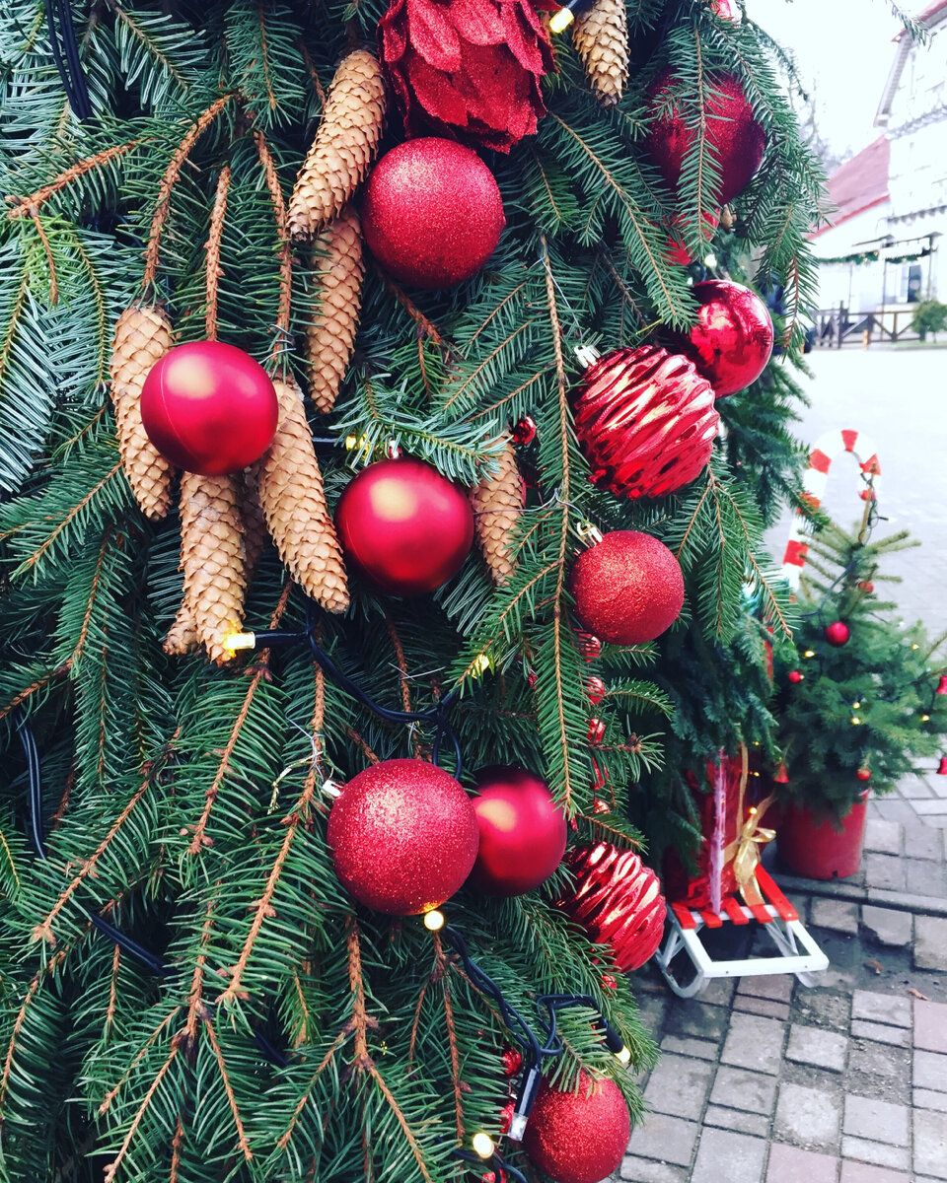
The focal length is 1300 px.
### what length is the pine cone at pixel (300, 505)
Approximately 11.3 centimetres.

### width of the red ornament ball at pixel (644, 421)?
Approximately 8.1 centimetres.

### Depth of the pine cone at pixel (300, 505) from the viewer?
Approximately 64.0 centimetres.

